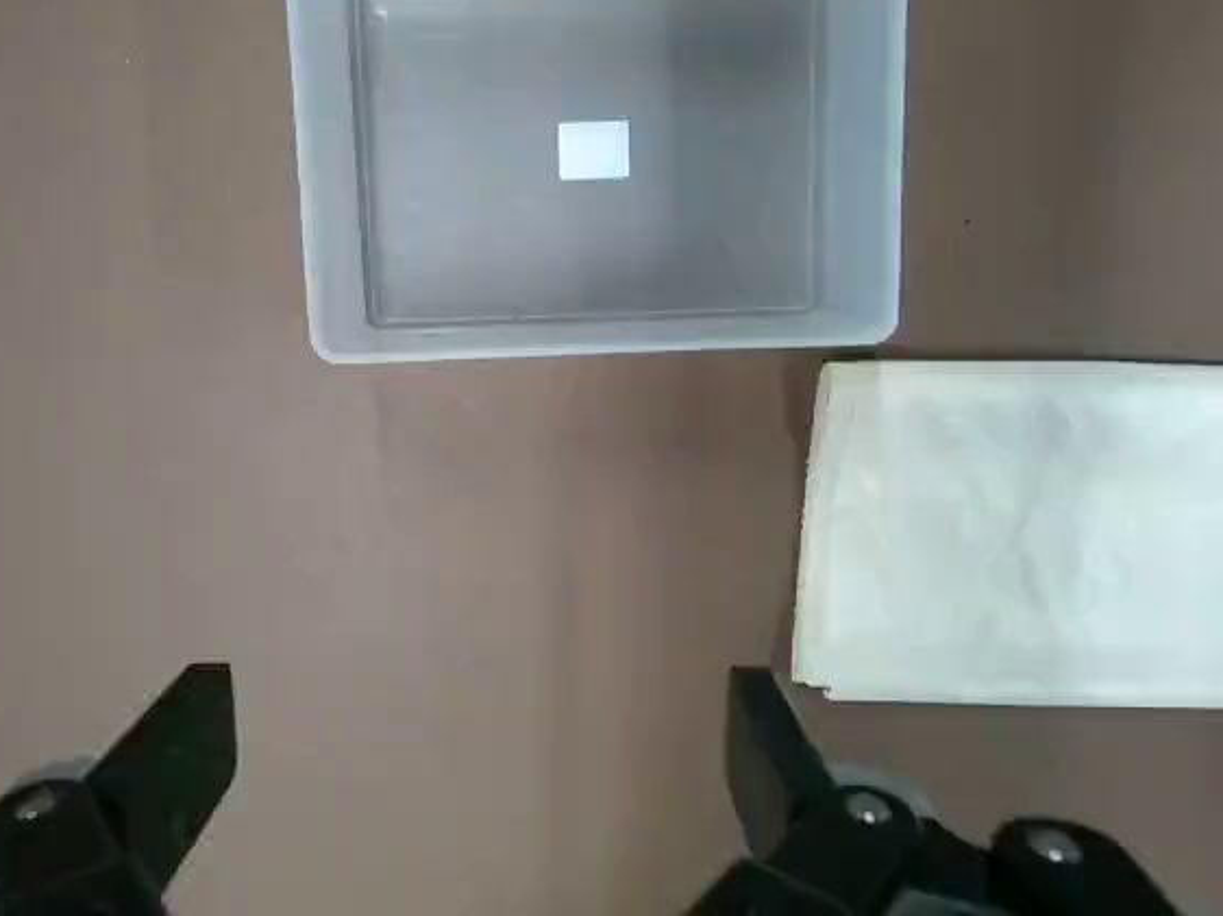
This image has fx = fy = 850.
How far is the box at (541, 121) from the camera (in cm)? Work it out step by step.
True size: about 32.6 cm
Edge pixels: (296, 132), (903, 107)
Apparent size = sqrt((903 - 296)^2 + (132 - 107)^2) = 608 px
Distance from the camera = focal length * true size / apparent size = 850 * 32.6 / 608 = 45.6 cm
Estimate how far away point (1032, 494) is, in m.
0.573
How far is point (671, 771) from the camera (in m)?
0.611
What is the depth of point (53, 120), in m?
0.547
